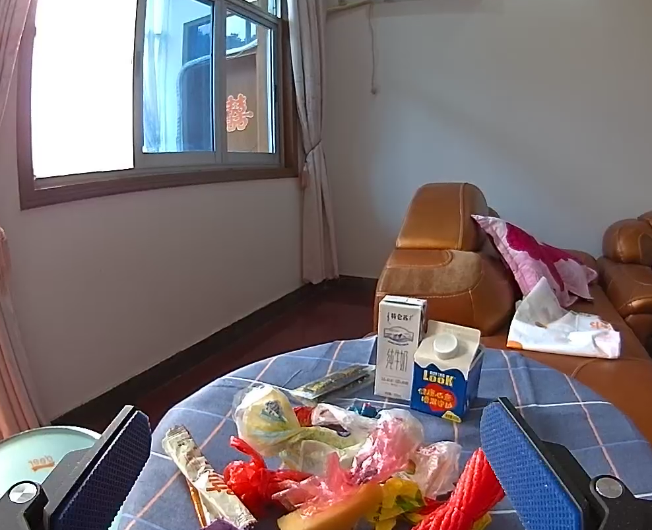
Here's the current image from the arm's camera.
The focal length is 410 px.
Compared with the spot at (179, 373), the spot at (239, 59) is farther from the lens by 0.43 meters.
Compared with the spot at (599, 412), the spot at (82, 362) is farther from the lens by 0.88 meters.
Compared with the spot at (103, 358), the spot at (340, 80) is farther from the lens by 1.37 meters.
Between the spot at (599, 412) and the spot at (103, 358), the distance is 1.58 meters.
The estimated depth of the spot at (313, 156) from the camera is 2.67 meters.
